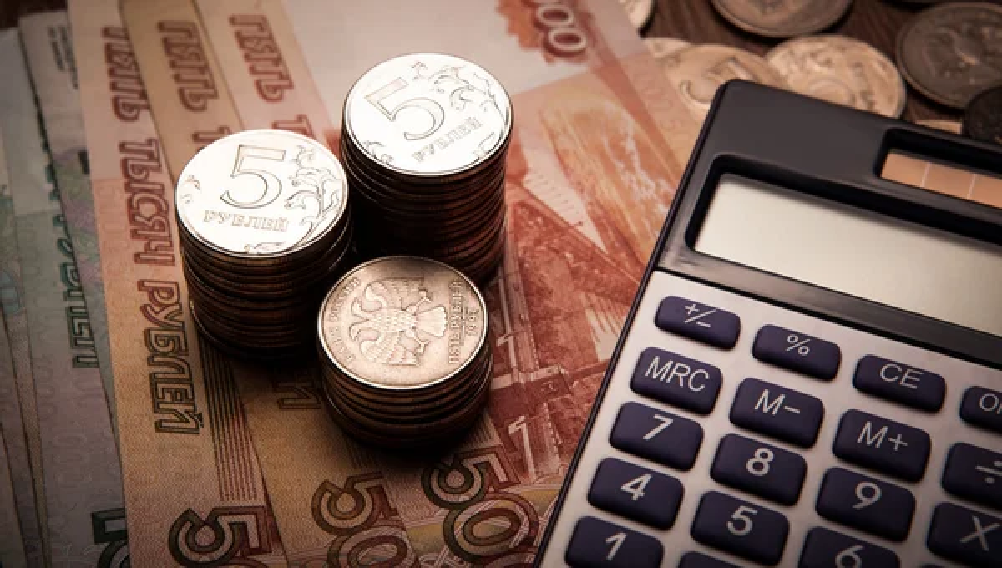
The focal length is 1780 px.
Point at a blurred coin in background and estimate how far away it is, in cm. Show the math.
Location: (840, 72)
Edges: (770, 50), (905, 96)
Size in the image = √((905 - 770)² + (96 - 50)²) = 143 px
Physical size ≈ 2.5 cm
Distance = focal length × physical size / size in the image = 1780 × 2.5 / 143 = 31.1 cm
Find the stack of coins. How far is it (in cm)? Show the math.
Location: (430, 161)
Edges: (409, 55), (450, 264)
Size in the image = √((450 - 409)² + (264 - 55)²) = 213 px
Physical size ≈ 3.2 cm
Distance = focal length × physical size / size in the image = 1780 × 3.2 / 213 = 26.7 cm
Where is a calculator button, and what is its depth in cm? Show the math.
Location: (882, 445)
Edges: (839, 430), (927, 460)
Size in the image = √((927 - 839)² + (460 - 430)²) = 93 px
Physical size ≈ 1.2 cm
Distance = focal length × physical size / size in the image = 1780 × 1.2 / 93 = 23.0 cm
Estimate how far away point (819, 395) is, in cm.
23.2
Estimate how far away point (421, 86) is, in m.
0.272
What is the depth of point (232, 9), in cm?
31.4
